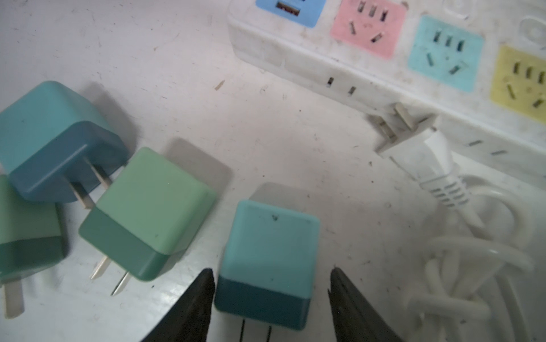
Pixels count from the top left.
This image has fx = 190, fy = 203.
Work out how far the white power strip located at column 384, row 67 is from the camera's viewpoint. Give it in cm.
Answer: Approximately 9.7 cm.
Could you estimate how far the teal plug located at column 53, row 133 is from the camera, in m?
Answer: Approximately 0.089 m.
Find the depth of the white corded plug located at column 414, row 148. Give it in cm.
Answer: Approximately 9.8 cm.
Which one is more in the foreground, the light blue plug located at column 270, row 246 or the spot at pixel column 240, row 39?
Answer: The light blue plug located at column 270, row 246.
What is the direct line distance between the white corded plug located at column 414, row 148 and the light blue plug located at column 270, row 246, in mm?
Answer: Approximately 86 mm.
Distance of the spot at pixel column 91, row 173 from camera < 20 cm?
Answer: Yes.
